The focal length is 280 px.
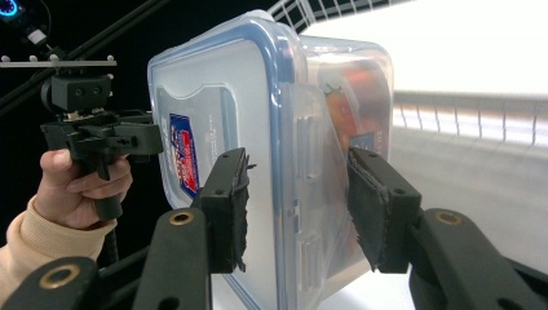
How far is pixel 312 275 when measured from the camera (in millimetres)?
110

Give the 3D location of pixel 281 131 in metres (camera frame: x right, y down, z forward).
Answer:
(0.002, -0.007, 0.089)

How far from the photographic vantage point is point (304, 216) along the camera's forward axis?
0.098 meters

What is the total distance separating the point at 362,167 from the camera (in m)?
0.089

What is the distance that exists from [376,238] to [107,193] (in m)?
0.306

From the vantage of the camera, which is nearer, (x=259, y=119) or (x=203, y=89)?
(x=259, y=119)

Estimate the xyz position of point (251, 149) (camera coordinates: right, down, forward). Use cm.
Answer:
(-0.9, -0.2, 11.8)

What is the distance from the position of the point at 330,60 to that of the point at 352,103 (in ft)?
0.066

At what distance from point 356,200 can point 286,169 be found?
0.99 inches

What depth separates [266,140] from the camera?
0.098 m

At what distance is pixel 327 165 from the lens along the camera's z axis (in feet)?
0.327

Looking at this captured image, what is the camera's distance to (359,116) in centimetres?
11.4

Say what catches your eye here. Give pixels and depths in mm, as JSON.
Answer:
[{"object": "container", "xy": [278, 129], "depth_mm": 89}]

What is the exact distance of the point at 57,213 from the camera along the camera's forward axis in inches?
11.95

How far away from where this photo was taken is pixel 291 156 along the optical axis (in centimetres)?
9.2

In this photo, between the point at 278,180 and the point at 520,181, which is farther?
the point at 520,181

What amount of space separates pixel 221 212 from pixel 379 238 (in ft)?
0.140

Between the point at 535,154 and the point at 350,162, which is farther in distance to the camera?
the point at 535,154
